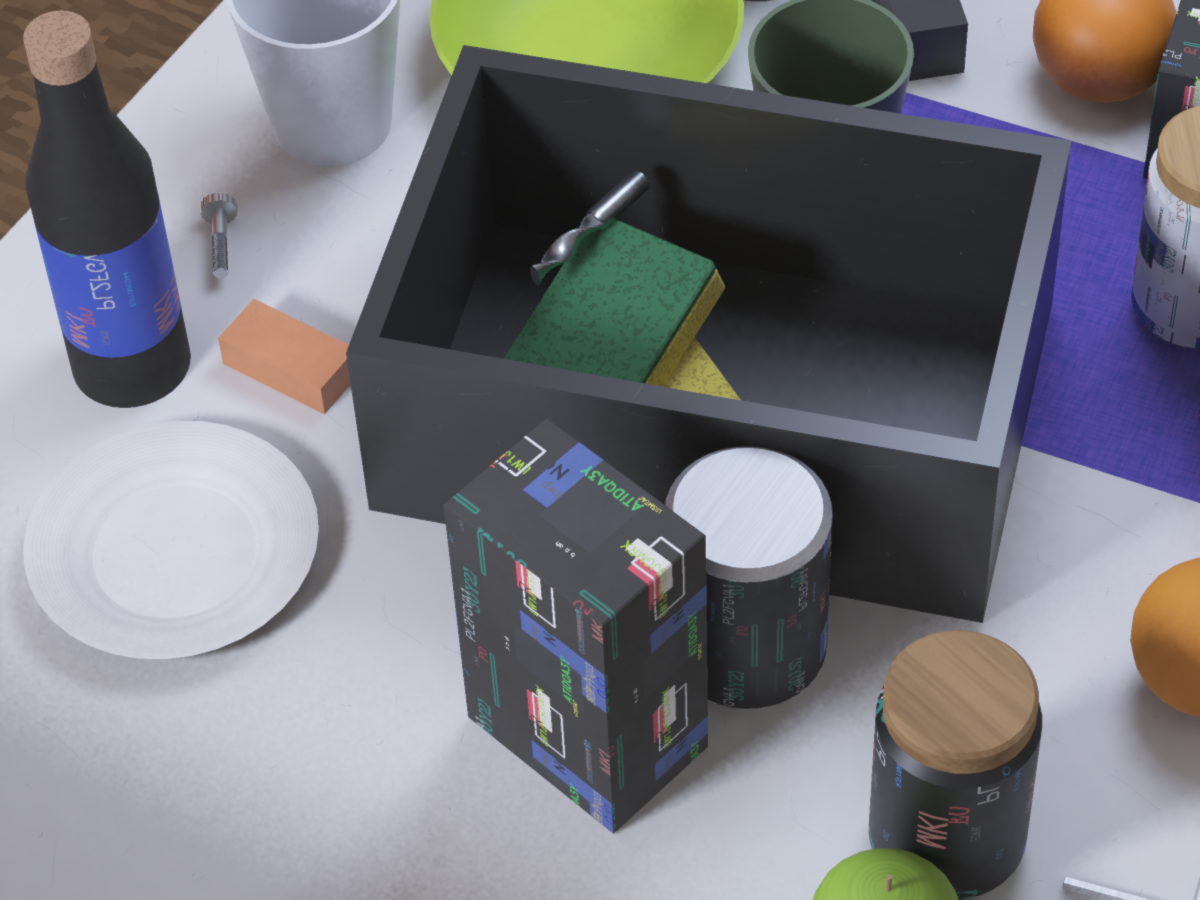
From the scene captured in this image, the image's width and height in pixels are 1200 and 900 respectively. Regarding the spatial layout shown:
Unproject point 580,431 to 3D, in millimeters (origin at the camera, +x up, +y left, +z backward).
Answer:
(8, 9, -1503)

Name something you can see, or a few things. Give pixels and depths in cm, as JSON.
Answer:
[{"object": "plate", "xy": [170, 539], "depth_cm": 158.3}]

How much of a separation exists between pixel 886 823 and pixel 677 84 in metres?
0.39

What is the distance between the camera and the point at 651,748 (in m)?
1.46

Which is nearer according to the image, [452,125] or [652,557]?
[652,557]

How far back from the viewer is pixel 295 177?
173.0cm

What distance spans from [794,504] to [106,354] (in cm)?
36.7

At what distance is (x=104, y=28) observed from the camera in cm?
297.6

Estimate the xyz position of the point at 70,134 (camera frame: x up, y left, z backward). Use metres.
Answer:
(0.144, 0.241, -1.503)

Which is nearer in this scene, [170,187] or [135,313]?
[135,313]

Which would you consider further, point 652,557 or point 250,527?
point 250,527

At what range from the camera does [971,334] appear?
64.80 inches

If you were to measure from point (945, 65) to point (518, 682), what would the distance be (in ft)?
1.59

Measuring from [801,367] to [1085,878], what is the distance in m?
0.31

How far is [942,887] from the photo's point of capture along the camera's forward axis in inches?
55.02

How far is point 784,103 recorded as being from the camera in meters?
1.59

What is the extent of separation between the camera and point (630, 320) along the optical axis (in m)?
1.58

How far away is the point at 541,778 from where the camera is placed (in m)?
1.50
